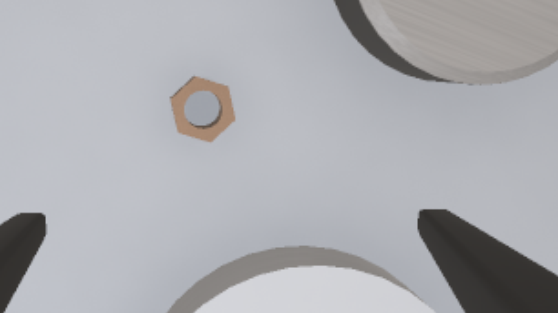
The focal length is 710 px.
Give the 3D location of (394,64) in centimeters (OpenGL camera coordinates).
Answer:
(3.7, 3.0, -23.4)

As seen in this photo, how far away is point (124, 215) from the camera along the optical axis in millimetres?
240

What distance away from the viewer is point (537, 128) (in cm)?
26.2

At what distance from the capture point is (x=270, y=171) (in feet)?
0.811

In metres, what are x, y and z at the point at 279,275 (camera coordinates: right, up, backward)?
(0.000, -0.037, -0.227)

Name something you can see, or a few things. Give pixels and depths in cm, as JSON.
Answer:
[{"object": "nut", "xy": [221, 119], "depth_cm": 23.1}]

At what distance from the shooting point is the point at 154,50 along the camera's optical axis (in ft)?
0.769

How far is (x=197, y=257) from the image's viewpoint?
9.71 inches

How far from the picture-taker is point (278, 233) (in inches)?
9.86

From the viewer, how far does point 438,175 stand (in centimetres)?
25.8

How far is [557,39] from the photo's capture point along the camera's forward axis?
221 mm
